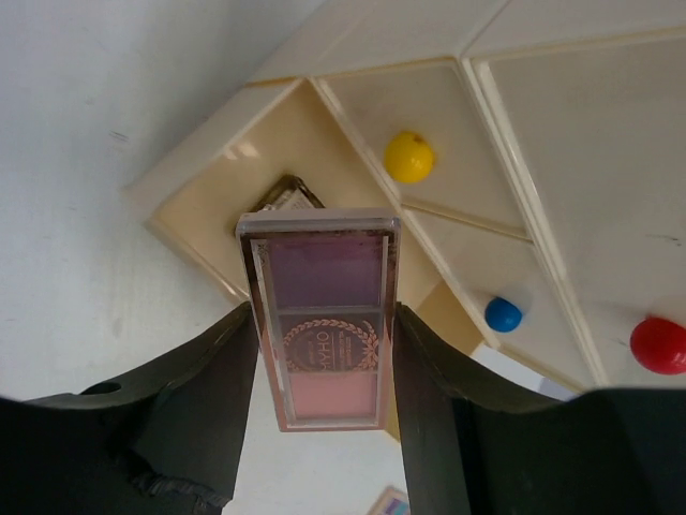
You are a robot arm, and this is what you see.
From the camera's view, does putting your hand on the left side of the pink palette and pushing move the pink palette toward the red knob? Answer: yes
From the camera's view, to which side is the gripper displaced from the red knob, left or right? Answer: left
